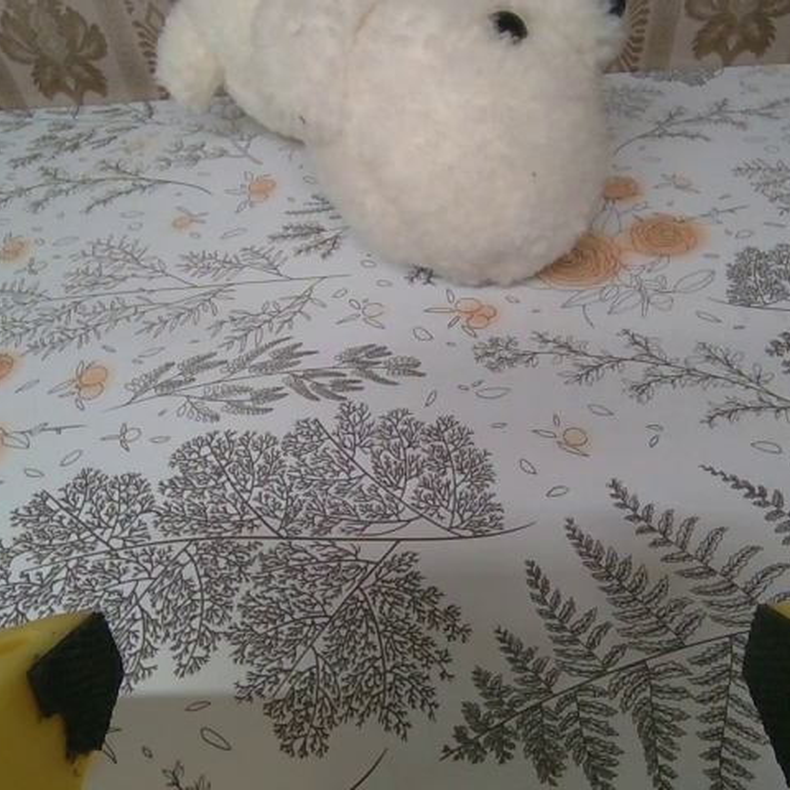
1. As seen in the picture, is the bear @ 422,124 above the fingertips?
yes
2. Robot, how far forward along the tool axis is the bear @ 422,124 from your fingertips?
approximately 0.146m
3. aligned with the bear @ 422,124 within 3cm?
no
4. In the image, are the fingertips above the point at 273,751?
yes
